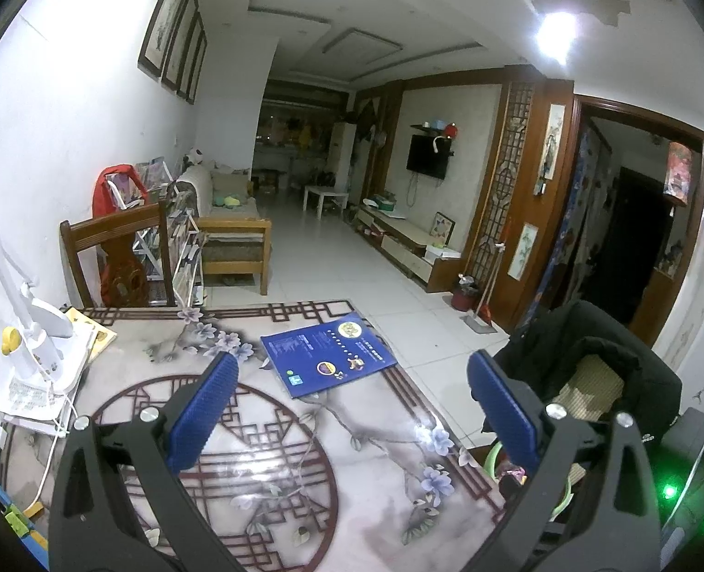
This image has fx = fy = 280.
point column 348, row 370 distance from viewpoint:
0.57 m
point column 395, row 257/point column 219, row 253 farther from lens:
point column 395, row 257
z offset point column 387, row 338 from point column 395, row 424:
1.49 m
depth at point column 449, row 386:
1.61 m
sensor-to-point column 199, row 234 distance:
1.64 m
